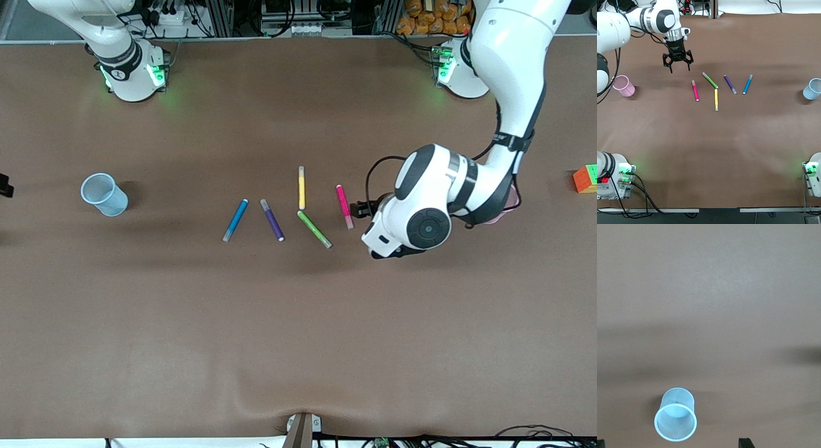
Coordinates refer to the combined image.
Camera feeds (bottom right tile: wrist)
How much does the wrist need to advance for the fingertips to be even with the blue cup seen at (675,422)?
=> 373 millimetres
